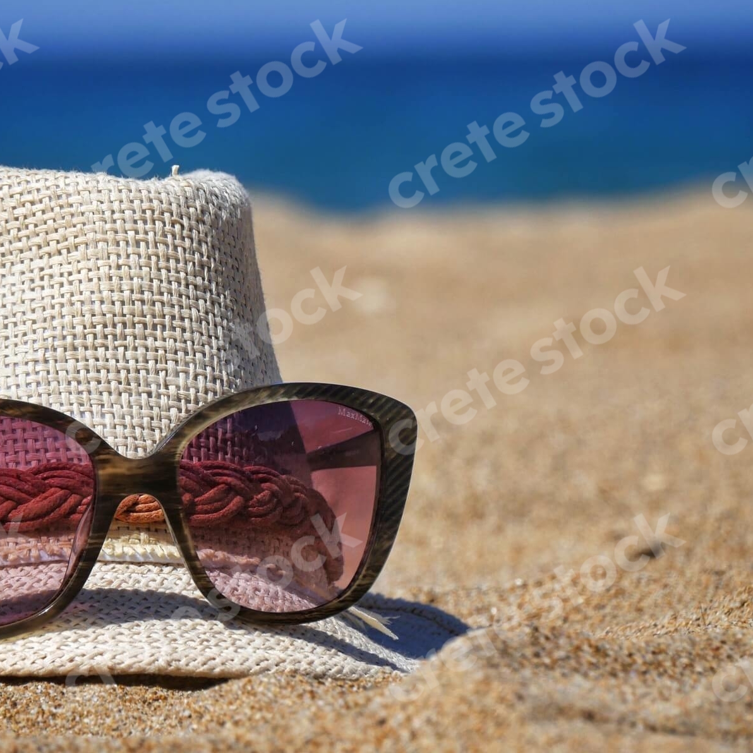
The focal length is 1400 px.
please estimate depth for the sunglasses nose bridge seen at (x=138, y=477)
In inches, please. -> Roughly 12.8 inches.
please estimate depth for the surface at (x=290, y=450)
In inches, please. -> Roughly 13.4 inches.
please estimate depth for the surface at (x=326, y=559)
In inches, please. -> Roughly 13.7 inches.
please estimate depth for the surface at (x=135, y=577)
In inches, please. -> Roughly 13.7 inches.
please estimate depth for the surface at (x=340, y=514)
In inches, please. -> Roughly 13.7 inches.
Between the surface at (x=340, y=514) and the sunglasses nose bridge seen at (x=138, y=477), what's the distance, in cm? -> Roughly 5.4 centimetres.
